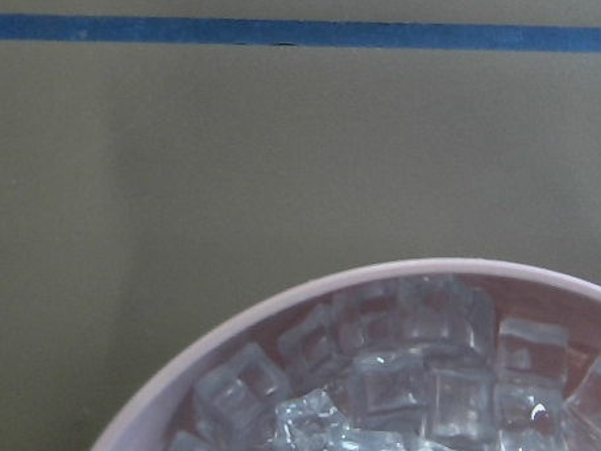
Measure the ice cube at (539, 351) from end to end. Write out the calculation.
Physical span ≈ 2.3 cm
Edges: (497, 347), (566, 355)
Span in the image = √((566 - 497)² + (355 - 347)²) = 69 px
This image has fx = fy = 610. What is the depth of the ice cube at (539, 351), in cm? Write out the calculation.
Depth = focal length · physical span / span in the image = 610 · 2.3 / 69 = 20.3 cm
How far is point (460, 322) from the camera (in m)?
0.184
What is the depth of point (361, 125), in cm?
24.4
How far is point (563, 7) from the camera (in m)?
0.248
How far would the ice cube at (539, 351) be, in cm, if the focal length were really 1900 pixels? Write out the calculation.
Depth = focal length · physical span / span in the image = 1900 · 2.3 / 69 = 63.3 cm
